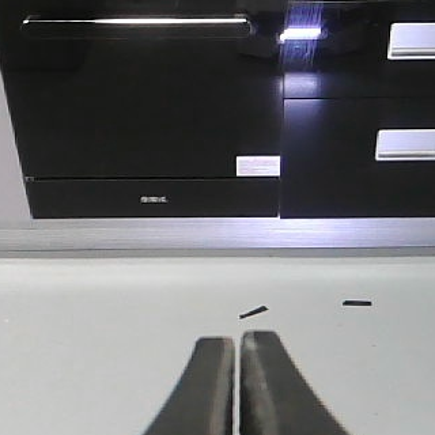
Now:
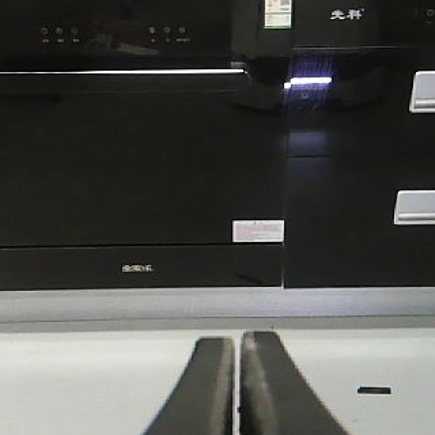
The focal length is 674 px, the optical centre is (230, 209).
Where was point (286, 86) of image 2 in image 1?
[282, 36]
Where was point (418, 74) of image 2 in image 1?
[393, 25]
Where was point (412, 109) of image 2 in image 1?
[389, 56]
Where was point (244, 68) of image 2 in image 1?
[246, 18]
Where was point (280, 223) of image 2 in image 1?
[277, 159]
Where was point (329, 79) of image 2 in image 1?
[319, 30]
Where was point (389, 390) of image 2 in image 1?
[370, 303]
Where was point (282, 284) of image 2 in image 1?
[278, 215]
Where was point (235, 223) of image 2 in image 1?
[239, 158]
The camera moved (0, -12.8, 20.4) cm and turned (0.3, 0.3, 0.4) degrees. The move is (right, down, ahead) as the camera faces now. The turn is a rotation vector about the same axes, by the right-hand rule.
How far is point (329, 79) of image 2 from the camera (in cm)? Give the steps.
Match in image 1: (319, 30)
Lens distortion: small
Without the rotation = (319, 30) rotated by (-0.3, -0.3, -0.4) degrees = (314, 33)
Parallax in y = 33 - 79 = -46 px
Pixels from centre = 33 - 209 = -176 px
Depth = (focal length * move down - pixels from centre * move ahead) / parallax = (674 * (-12.8) - (-176) * 20.4) / (-46) = (-8627.2 - (-3590.4)) / (-46) = -5036.8 / (-46) = 109.5 cm
